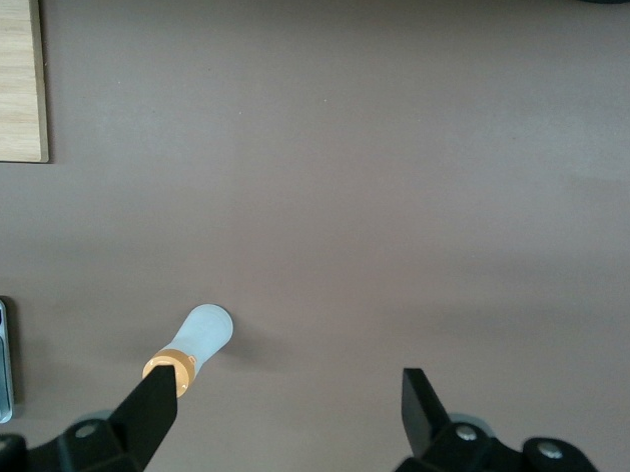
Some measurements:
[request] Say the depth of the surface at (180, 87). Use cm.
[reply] Around 53.5 centimetres
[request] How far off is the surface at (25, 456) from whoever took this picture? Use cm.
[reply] Around 10.3 centimetres
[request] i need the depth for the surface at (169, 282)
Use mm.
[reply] Around 578 millimetres
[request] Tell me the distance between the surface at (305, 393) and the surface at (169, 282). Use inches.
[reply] Around 10.5 inches
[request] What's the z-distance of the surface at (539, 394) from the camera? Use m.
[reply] Around 0.576 metres
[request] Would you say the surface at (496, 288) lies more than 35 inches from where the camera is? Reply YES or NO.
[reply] NO
